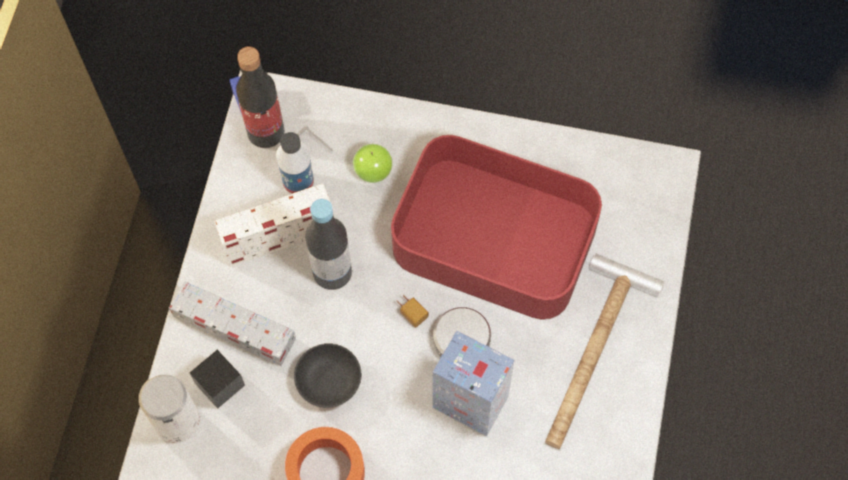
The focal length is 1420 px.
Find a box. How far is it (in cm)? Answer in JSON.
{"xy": [268, 226], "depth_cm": 208.3}
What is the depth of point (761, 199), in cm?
286.6
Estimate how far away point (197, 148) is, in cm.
292.1
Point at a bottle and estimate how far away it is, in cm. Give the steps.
Position in the image: (328, 247)
Opposite edges: (307, 247), (347, 240)
Size in pixels = sqrt((347 - 307)^2 + (247 - 240)^2) = 41 px
Physical size: about 5.8 cm
Depth = focal length * physical size / size in pixels = 1420 * 5.8 / 41 = 200.9 cm
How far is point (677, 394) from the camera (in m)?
2.70
